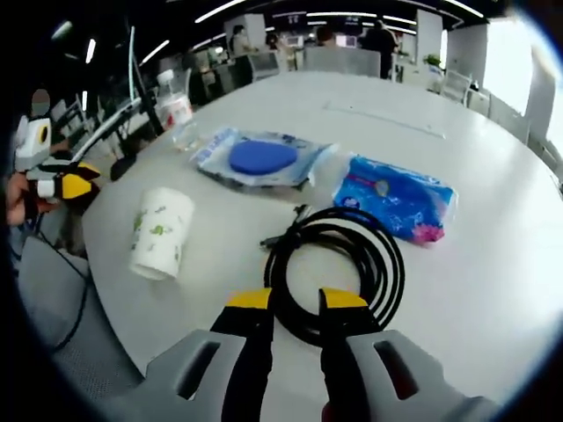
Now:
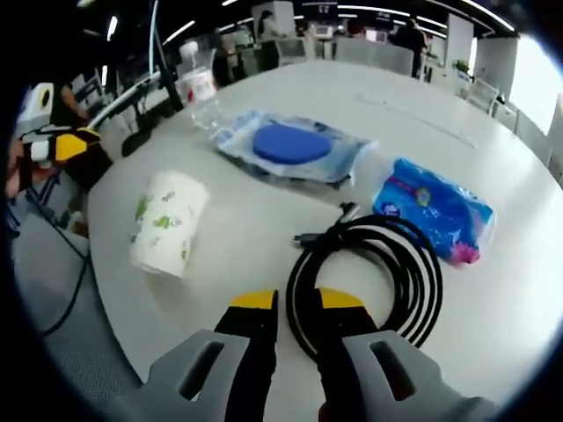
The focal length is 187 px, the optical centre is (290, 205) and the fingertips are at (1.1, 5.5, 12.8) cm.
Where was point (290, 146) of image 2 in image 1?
[261, 158]
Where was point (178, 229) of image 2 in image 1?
[171, 235]
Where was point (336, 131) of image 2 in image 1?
[301, 140]
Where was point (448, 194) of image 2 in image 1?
[406, 183]
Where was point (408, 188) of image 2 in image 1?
[367, 182]
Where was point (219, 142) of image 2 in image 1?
[199, 161]
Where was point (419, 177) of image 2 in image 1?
[374, 171]
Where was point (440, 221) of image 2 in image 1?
[401, 207]
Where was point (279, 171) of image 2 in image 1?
[252, 182]
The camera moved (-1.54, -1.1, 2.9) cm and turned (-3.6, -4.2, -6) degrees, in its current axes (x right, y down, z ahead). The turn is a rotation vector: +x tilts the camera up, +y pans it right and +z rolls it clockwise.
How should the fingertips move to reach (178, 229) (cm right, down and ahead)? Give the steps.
In image 1: (171, 235)
Lens distortion: noticeable, but triangulation still works here
Corrected for the turn = (171, 235) rotated by (3.6, 4.2, 6) degrees = (188, 211)
Shift in y = 211 - 229 = -18 px
Pixels from centre = 211 - 205 = 6 px
Depth = (focal length * move down - pixels from centre * move ahead) / shift = (187 * (-1.1) - 6 * 2.9) / (-18) = (-205.7 - 17.4) / (-18) = -223.1 / (-18) = 12.4 cm
Right of the camera ≈ -8.5 cm
Down from the camera ≈ 1.8 cm
From the fingertips = (right, down, depth) - fingertips = (-8.5, 1.8, 12.4) - (1.1, 5.5, 12.8) = (-9.6, -3.7, -0.4) cm
Is that point where the fingertips would close? no
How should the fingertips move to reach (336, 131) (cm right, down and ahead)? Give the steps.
In image 1: (301, 140)
Lens distortion: too large to triangulate
Depth ≈ 24.1 cm
Right of the camera ≈ 6.4 cm
Down from the camera ≈ -10.4 cm
From the fingertips = (right, down, depth) - fingertips = (6.4, -10.4, 24.1) - (1.1, 5.5, 12.8) = (5.3, -15.9, 11.3) cm
Is that point where the fingertips would close? no
